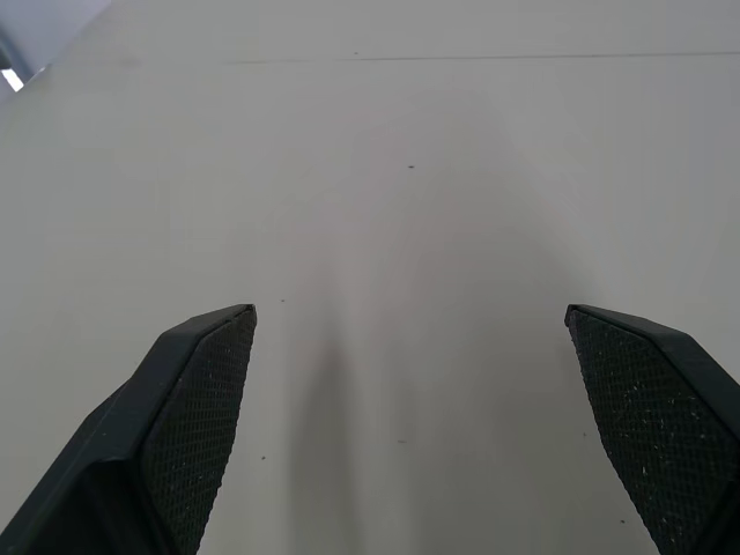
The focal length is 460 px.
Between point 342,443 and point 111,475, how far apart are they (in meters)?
0.079

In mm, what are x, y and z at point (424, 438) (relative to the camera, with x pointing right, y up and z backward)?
(15, -44, -125)

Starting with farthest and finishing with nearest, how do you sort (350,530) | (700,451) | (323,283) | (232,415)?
(323,283) → (350,530) → (232,415) → (700,451)

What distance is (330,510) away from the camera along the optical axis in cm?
11.6

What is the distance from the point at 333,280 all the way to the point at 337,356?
0.101 feet

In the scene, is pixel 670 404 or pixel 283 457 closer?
pixel 670 404

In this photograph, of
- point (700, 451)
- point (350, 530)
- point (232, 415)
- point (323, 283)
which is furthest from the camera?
point (323, 283)

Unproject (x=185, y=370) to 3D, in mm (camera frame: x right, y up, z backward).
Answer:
(-27, -13, -67)

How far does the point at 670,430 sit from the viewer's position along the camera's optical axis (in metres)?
0.068

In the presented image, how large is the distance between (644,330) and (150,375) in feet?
0.258

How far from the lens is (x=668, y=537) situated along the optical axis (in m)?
0.067

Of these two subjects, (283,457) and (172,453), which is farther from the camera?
(283,457)

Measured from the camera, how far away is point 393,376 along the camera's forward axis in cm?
13.8

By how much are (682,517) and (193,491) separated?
0.071 meters

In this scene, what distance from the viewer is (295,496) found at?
0.118 metres

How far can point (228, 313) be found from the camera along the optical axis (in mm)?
90

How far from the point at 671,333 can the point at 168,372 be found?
0.079m

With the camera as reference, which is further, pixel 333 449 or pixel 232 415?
pixel 333 449

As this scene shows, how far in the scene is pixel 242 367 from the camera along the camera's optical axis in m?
0.093

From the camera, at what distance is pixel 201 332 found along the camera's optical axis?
0.075 m

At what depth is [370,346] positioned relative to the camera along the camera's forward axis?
146mm

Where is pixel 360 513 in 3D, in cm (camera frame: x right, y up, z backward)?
(-0.3, -6.0, -11.5)

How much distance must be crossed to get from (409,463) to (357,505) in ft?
0.057
